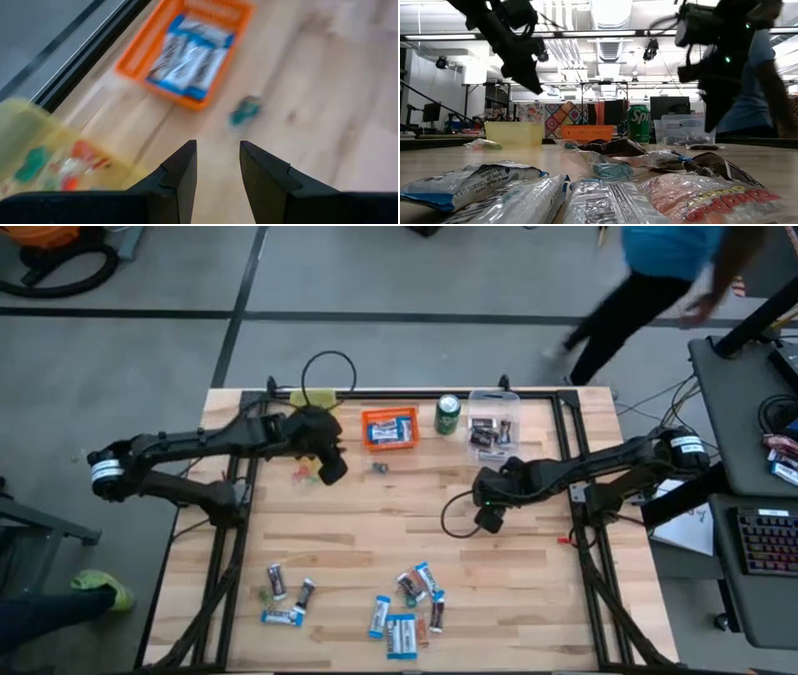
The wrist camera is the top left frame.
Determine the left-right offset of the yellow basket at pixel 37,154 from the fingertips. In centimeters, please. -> Roughly 21.1 centimeters to the left for the yellow basket at pixel 37,154.
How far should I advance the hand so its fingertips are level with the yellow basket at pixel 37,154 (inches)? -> Roughly 4.6 inches.
